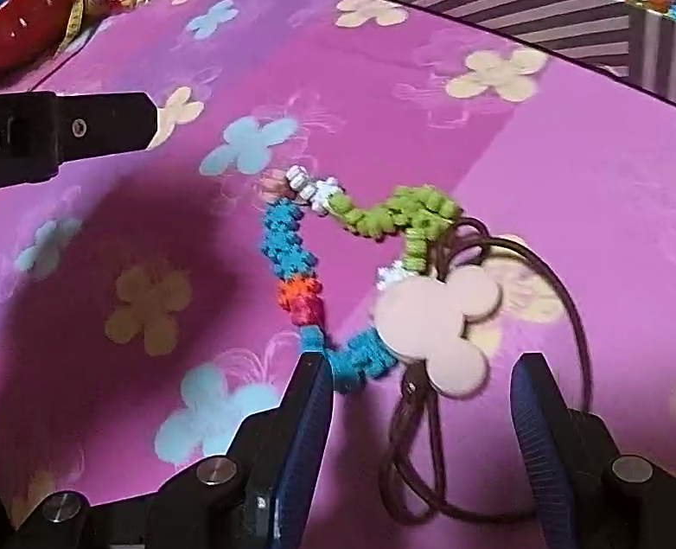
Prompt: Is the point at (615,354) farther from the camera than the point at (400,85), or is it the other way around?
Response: The point at (400,85)

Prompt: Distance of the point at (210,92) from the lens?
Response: ~25.0 centimeters

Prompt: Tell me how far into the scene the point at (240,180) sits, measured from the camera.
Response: ~20.7 centimeters

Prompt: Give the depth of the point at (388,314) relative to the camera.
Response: ~14.1 centimeters

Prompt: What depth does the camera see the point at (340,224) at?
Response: ~17.7 centimeters

